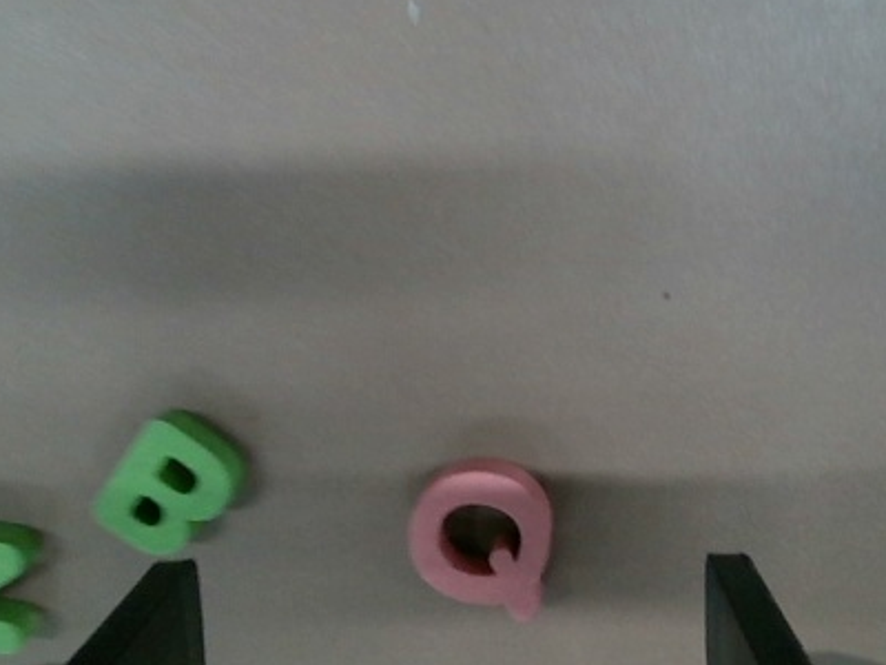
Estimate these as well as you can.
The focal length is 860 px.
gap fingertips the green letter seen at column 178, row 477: 7.5 centimeters
